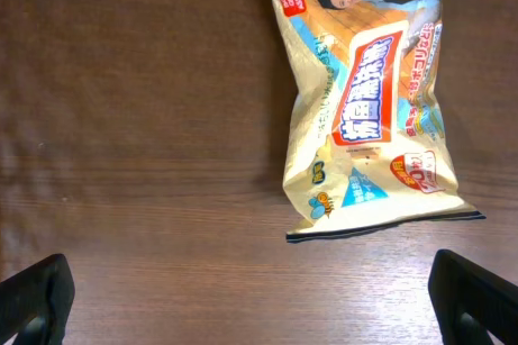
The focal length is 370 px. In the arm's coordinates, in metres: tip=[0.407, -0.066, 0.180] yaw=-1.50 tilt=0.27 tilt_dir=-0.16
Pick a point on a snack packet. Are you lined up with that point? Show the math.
Snack packet: at (369, 181)
Spot straight below the gripper: (238, 140)
Offset right in the picture ≈ 0.091 m
Offset up in the picture ≈ -0.023 m
Picture right, in the arm's axes = (cos(yaw), sin(yaw)) = (cos(-1.50), sin(-1.50)) = (0.071, -0.997)
Picture up, in the arm's axes = (-sin(yaw), cos(yaw)) = (0.997, 0.071)
Move = offset right × picture right + offset up × picture up = 0.091 × (0.071, -0.997) + (-0.023) × (0.997, 0.071) = (-0.016, -0.092) m
New position = tip + move = (0.407, -0.066) + (-0.016, -0.092) = (0.391, -0.158) m
Distance to move = √((-0.016)² + (-0.092)²) = 0.093 m
Lined up (within 0.02 m)? 0.093 ≥ 0.02, so no
